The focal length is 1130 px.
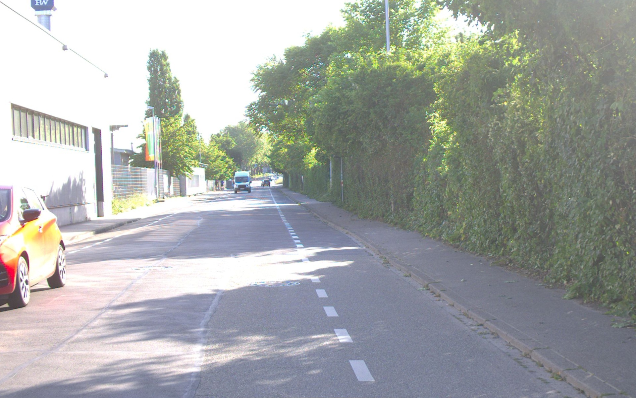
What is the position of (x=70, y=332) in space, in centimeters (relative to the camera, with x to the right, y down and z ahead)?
(-245, 136, 1133)

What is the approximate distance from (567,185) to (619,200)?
2.26 metres

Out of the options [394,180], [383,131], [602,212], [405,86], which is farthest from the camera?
[394,180]

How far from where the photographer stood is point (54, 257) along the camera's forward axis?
15.1 meters

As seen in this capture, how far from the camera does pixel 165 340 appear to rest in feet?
35.1

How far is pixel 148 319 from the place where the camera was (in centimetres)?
1212

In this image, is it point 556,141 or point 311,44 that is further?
point 311,44

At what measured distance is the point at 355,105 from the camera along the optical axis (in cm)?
3376

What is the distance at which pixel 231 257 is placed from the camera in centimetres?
2152

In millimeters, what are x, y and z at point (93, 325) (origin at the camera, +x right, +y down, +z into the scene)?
(-2285, 1337, 11684)

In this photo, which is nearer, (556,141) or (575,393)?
(575,393)

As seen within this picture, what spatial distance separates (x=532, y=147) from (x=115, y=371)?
902 centimetres

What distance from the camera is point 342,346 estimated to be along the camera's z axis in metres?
10.4

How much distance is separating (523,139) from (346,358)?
746cm

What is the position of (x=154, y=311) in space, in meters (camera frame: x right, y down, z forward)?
(-1.86, 1.33, 13.09)

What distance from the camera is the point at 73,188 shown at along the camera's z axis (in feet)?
146

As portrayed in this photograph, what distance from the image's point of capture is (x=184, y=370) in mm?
8963

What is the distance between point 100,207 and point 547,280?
38.2 m

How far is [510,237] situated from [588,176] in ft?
18.0

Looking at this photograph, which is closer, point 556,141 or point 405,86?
point 556,141

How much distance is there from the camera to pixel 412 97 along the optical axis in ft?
102

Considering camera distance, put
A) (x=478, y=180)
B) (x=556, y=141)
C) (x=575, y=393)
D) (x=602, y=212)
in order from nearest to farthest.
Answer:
(x=575, y=393), (x=602, y=212), (x=556, y=141), (x=478, y=180)

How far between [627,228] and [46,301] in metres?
7.11
